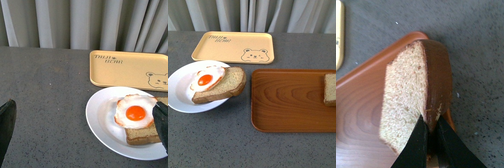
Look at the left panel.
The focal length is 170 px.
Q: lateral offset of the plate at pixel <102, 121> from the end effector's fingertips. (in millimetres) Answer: My estimate is 71 mm right.
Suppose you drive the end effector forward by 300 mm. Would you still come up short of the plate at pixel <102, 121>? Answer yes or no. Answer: No.
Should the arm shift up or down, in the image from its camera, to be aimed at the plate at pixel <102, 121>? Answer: Head down to aim at the plate at pixel <102, 121>.
